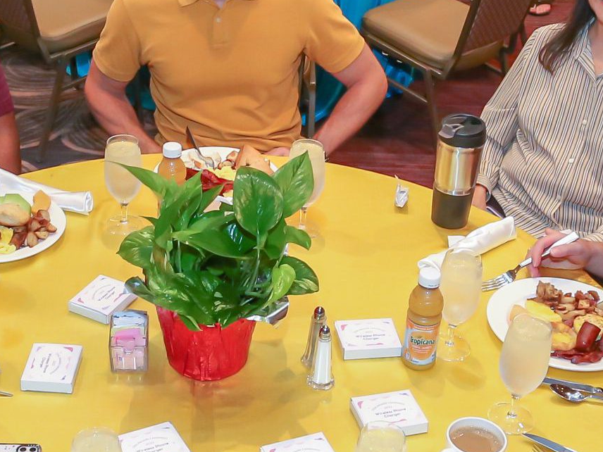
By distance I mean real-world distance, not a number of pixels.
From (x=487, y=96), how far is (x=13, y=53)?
7.68 feet

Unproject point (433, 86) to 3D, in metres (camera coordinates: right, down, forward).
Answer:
(0.59, -0.62, 5.00)

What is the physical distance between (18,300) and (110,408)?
39 cm

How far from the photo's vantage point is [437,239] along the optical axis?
2.47 meters

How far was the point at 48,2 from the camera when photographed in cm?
459

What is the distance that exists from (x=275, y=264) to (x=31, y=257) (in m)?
0.71

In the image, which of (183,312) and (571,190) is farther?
(571,190)

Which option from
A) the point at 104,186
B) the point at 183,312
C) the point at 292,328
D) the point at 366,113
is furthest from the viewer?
the point at 366,113

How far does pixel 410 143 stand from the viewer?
4.88m

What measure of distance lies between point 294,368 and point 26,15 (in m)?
2.74

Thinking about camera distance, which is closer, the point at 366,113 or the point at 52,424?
the point at 52,424

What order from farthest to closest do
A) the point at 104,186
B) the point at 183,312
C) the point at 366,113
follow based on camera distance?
1. the point at 366,113
2. the point at 104,186
3. the point at 183,312

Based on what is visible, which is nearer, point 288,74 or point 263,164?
point 263,164

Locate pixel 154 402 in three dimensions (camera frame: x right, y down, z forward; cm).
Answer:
(-26, 31, 194)

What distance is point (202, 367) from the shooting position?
1975mm

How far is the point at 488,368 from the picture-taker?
2.09m

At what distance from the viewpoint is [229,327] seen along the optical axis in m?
1.93

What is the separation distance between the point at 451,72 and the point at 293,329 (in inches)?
100.0

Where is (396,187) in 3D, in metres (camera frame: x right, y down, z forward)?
(0.22, -0.09, 2.65)

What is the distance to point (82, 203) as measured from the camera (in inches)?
98.2

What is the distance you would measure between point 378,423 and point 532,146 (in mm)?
1386

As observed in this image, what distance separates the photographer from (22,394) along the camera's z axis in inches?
76.2

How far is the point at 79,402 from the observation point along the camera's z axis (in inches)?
75.9
